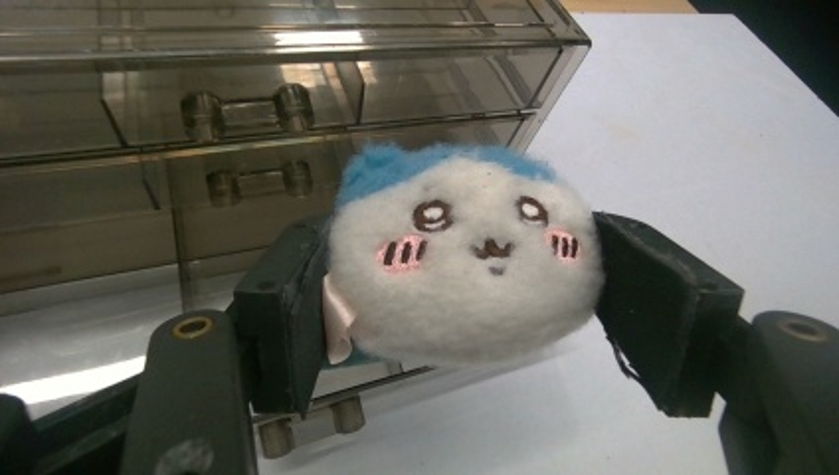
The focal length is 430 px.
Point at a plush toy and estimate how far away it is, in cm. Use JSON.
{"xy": [464, 280], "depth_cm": 7.1}
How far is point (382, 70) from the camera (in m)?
0.14
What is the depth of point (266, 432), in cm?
14.3
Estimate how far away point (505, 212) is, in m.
0.08
